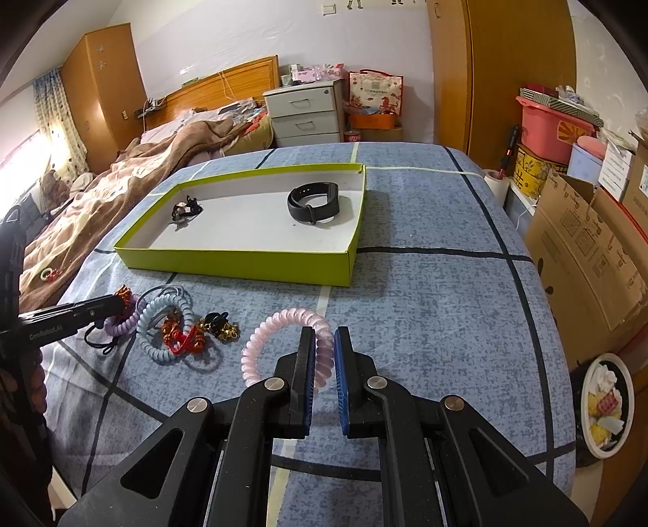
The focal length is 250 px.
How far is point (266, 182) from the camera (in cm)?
29.3
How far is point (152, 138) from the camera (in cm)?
146.4
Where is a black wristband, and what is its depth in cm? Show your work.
Pixel: (302, 213)
Opposite edges: (287, 205), (338, 202)
Apparent size = sqrt((338 - 287)^2 + (205 - 202)^2) = 51 px
Real size: about 5.0 cm
Depth = focal length * real size / apparent size = 250 * 5.0 / 51 = 24.5 cm
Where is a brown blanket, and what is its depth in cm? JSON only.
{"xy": [142, 159], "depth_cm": 109.3}
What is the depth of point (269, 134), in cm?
125.7
